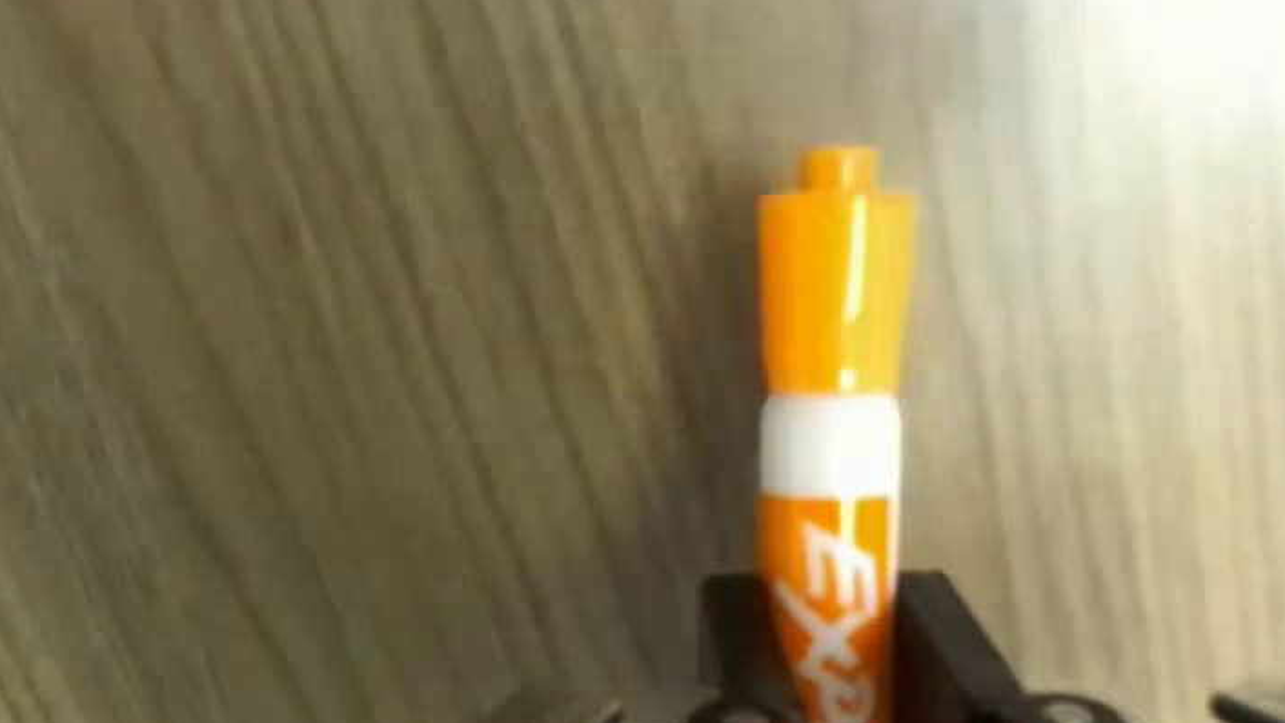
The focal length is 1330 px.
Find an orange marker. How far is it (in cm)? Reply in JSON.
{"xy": [838, 226], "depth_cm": 15.9}
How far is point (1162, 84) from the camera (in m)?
0.18
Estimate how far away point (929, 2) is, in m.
0.18
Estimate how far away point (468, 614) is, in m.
0.21
